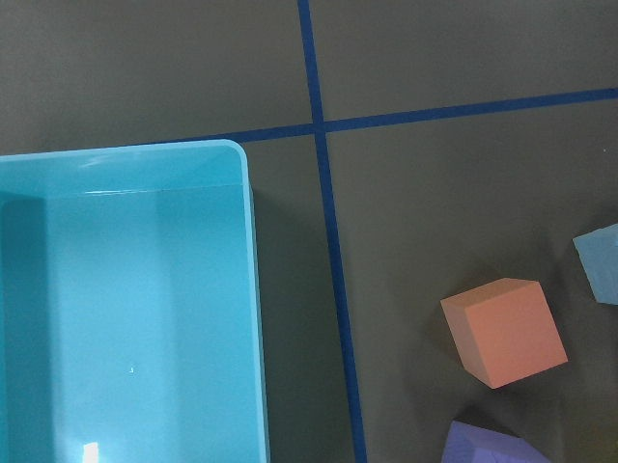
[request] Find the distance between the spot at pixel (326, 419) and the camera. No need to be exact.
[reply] It's 38 centimeters away.
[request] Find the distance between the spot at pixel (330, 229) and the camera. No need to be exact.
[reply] It's 39 centimeters away.
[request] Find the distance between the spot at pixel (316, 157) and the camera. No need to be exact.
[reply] It's 39 centimeters away.
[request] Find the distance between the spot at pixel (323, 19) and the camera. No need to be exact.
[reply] It's 40 centimeters away.
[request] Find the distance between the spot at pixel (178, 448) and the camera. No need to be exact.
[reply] It's 37 centimeters away.
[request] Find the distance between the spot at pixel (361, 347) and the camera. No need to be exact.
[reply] It's 38 centimeters away.
